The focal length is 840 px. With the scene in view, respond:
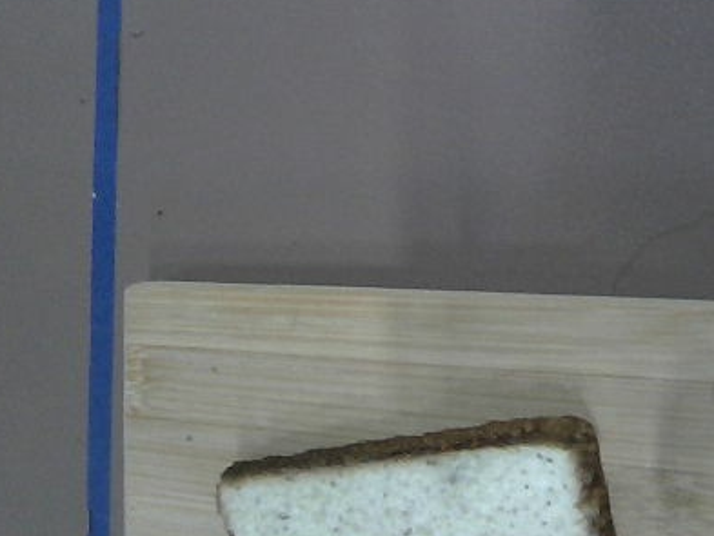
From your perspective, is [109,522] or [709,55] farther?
[109,522]

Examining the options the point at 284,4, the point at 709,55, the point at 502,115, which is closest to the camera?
the point at 709,55

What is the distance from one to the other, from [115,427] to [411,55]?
6.50 inches

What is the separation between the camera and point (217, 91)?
0.927 feet

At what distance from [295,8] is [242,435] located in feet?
0.441

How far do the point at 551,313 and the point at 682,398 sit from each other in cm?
3.9

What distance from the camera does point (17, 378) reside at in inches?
12.77

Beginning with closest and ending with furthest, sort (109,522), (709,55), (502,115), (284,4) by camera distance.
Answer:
1. (709,55)
2. (502,115)
3. (284,4)
4. (109,522)

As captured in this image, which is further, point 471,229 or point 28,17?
point 28,17

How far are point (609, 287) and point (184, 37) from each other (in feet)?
0.535

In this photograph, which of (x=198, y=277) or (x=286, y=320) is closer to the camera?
(x=286, y=320)

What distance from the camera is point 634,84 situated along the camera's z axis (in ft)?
0.734

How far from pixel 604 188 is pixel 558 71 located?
3.6 cm

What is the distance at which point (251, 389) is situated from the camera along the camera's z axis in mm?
259

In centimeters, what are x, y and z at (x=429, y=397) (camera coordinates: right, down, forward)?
(2.0, 3.6, 23.4)

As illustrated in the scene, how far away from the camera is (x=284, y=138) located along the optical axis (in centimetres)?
27.2

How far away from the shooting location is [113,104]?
0.301 m

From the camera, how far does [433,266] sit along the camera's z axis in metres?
0.251

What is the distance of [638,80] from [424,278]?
0.084m

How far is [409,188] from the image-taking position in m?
0.254

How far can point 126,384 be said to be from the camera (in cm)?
28.0

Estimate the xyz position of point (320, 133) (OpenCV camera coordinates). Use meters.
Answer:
(-0.011, -0.042, 0.266)

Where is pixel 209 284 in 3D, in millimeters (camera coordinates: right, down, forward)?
(-46, 5, 269)
